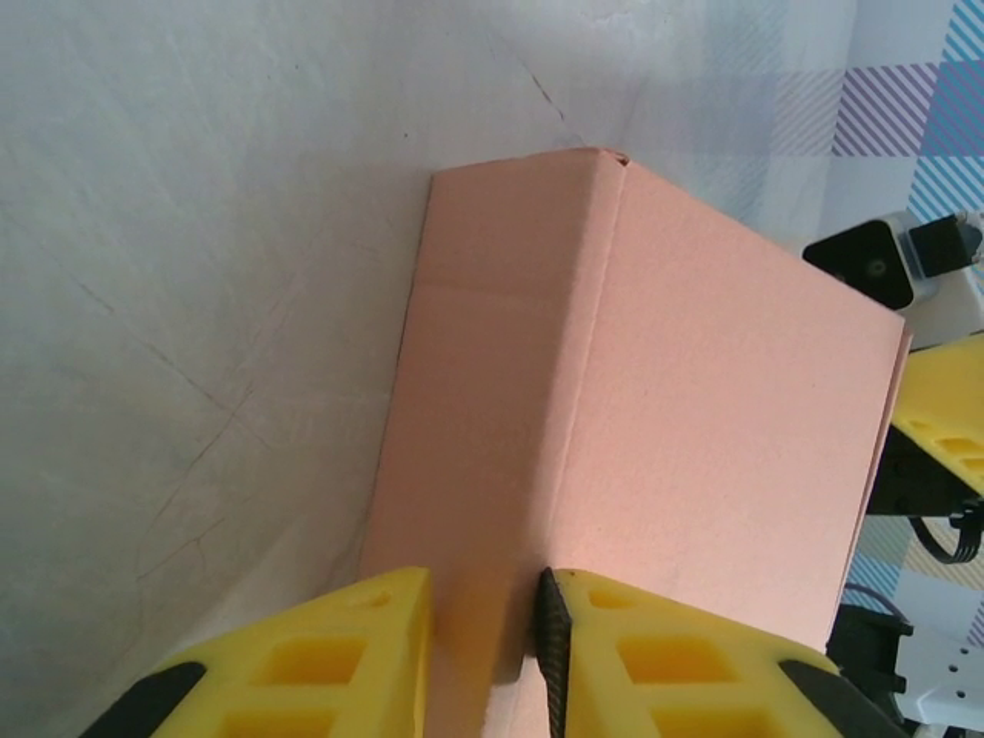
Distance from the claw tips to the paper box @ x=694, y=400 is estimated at 2 inches.
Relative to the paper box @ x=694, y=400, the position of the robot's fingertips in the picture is lower.
